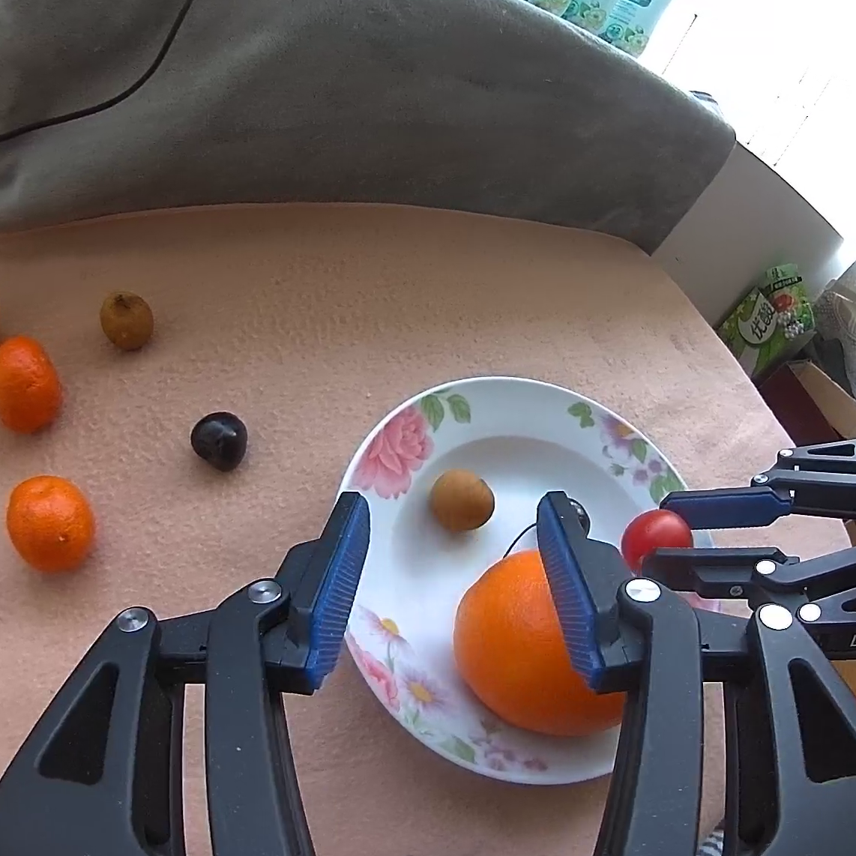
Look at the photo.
### What depth would a depth sensor at the camera report for the grey blanket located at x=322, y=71? Roughly is fine. Reply in plain English.
0.20 metres, roughly.

### which is deeper the cherry tomato located at x=659, y=528 or the peach cloth
Reply in plain English.
The peach cloth, I'd say.

### Can you measure the small brown round fruit located at x=460, y=497 to the peach cloth located at x=297, y=318? Roughly is fine. Reply in plain English.
About 0.13 metres apart.

